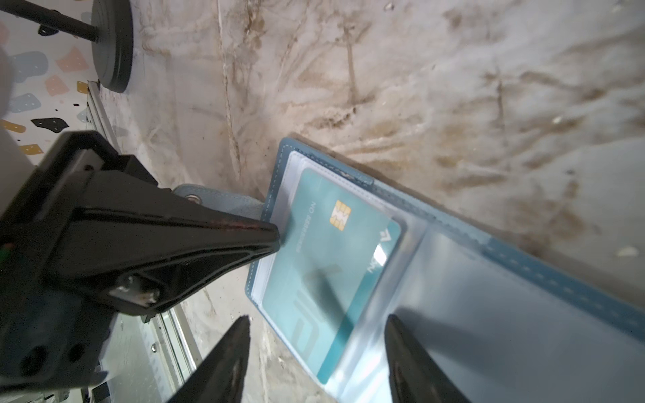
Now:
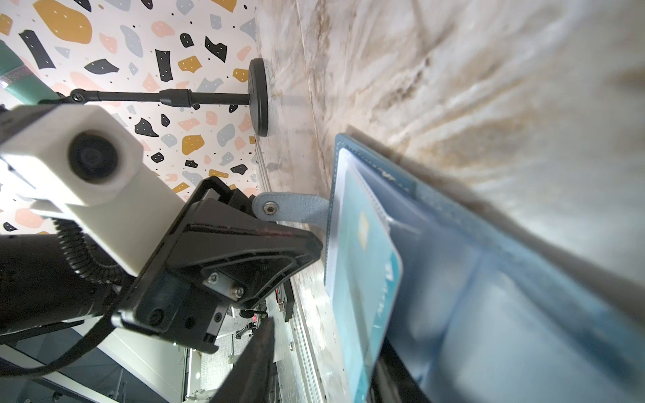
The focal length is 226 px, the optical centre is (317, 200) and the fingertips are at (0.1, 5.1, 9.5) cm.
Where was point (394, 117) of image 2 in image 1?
[324, 137]
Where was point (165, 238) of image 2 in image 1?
[9, 230]
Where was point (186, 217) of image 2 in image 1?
[62, 195]
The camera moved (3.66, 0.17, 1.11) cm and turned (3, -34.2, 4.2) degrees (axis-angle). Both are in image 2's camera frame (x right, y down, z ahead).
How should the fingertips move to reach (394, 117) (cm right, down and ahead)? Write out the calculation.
Same point in image 1: (324, 137)
Lens distortion: small
Without the rotation = (324, 137) rotated by (-3, 34.2, -4.2) degrees = (474, 131)
Disparity in x = 474 − 394 = 80 px
Pixels from centre = 474 − 317 = 157 px
Depth = (focal length × move right − pixels from centre × move ahead) / disparity = (226 × 3.66 − 157 × 1.11) / 80 = (827.16 − 174.27) / 80 = 652.89 / 80 = 8.2 cm
Right of the camera ≈ 2.8 cm
Down from the camera ≈ -2.8 cm
From the fingertips = (right, down, depth) − fingertips = (2.8, -2.8, 8.2) − (0.1, 5.1, 9.5) = (2.7, -7.9, -1.3) cm
If I closed now, would that point be between the fingertips? no
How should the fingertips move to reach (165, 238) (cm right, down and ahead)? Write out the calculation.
Same point in image 1: (9, 230)
Lens distortion: small
Without the rotation = (9, 230) rotated by (-3, 34.2, -4.2) degrees = (238, 239)
Disparity in x = 238 − 165 = 73 px
Pixels from centre = 238 − 317 = -79 px
Depth = (focal length × move right − pixels from centre × move ahead) / disparity = (226 × 3.66 − (-79) × 1.11) / 73 = (827.16 − (-87.69)) / 73 = 914.85 / 73 = 12.5 cm
Right of the camera = (x − centre x) × depth / focal length = (165 − 317) × 12.5 / 226 = -8.4 cm
Down from the camera = (y − centre y) × depth / focal length = (238 − 200) × 12.5 / 226 = 2.1 cm
From the fingertips = (right, down, depth) − fingertips = (-8.4, 2.1, 12.5) − (0.1, 5.1, 9.5) = (-8.5, -3.0, 3.0) cm
If I closed now, would that point be between the fingertips? no
